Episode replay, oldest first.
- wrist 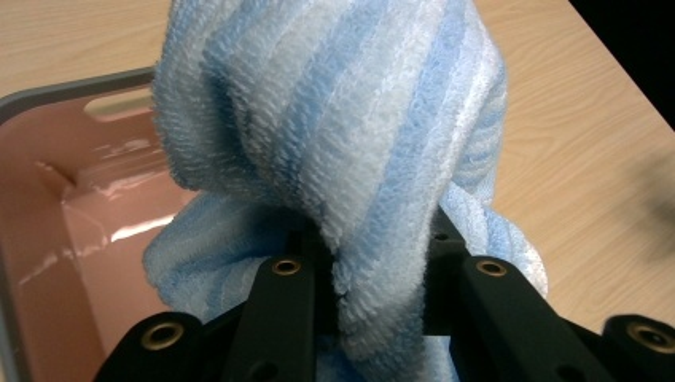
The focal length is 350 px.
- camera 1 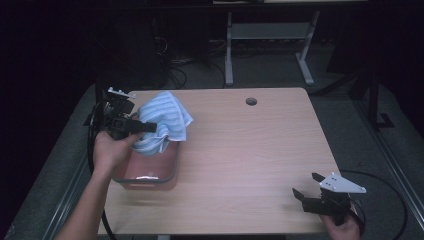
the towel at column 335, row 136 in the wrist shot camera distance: 3 inches.
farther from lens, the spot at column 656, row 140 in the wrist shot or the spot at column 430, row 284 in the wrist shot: The spot at column 656, row 140 in the wrist shot.
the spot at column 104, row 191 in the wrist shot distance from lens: 11 inches.
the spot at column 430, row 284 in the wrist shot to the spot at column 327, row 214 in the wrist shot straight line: 1 inch.
